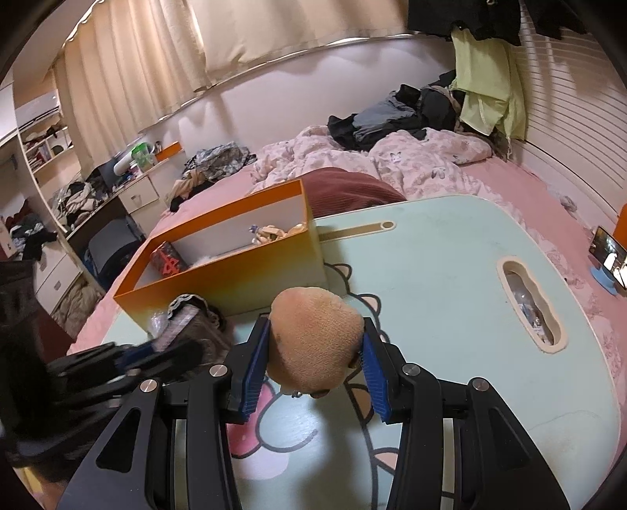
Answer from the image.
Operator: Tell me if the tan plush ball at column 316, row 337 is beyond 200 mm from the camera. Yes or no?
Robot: no
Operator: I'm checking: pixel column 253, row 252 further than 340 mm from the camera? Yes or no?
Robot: no
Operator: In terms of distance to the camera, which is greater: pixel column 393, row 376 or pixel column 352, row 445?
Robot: pixel column 352, row 445
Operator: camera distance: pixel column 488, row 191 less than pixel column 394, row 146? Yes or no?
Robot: yes
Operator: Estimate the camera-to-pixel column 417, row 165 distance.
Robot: 614 mm
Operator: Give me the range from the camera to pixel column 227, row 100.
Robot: 1162 mm
